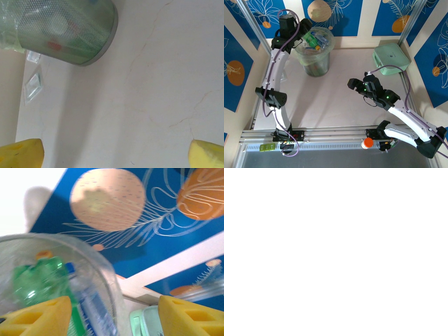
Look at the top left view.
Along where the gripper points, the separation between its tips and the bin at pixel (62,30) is 30.1 cm.
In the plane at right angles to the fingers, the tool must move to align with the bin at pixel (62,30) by 11.1 cm left and 1.7 cm up.
